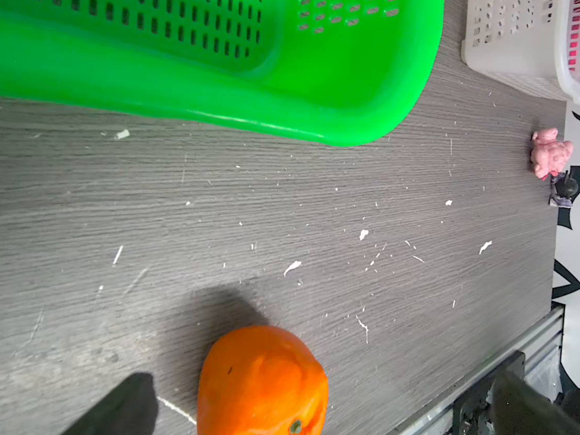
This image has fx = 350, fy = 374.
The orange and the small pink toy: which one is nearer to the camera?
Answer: orange
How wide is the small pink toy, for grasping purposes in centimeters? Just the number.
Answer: 5.8
